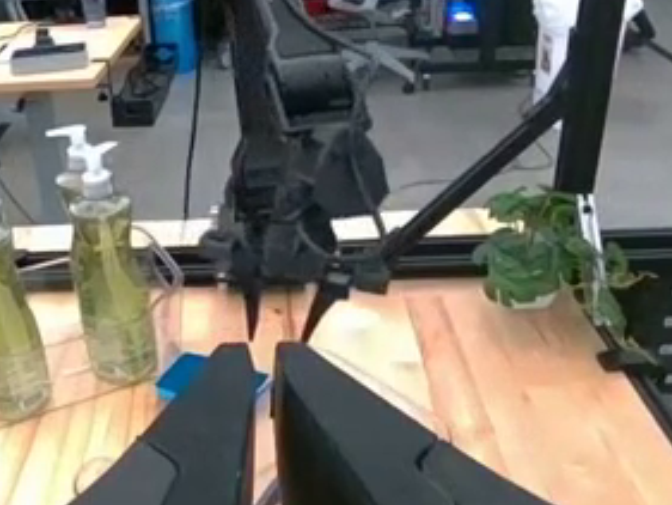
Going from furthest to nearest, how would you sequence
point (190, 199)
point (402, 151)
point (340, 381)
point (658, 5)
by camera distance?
1. point (658, 5)
2. point (402, 151)
3. point (190, 199)
4. point (340, 381)

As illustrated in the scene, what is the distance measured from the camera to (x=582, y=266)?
0.901 metres

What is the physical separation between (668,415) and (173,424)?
791 millimetres

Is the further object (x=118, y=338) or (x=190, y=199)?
(x=190, y=199)

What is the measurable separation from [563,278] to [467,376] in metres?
0.153

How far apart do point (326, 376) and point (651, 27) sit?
17.591ft

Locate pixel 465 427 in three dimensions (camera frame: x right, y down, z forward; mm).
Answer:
(117, 164, 761)

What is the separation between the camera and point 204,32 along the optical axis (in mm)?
4599

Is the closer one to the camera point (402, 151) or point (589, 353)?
point (589, 353)

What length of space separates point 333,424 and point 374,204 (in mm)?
591

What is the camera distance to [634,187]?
10.327 feet

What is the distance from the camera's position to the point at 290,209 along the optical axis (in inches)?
27.58

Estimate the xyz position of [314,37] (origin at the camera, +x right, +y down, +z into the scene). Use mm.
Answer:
(-22, -199, 724)

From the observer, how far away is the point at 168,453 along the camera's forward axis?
0.231 feet

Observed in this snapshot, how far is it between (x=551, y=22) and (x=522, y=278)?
2990 mm

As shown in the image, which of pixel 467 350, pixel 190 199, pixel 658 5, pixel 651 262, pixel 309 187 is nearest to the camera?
pixel 309 187

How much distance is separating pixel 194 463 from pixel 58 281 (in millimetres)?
960

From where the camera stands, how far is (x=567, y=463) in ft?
2.386

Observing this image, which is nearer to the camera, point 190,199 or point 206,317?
point 206,317

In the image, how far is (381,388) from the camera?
806mm

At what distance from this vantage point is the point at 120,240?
2.454ft

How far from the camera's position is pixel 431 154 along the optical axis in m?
3.437

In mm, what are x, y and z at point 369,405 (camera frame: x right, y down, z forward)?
(3, 17, 86)
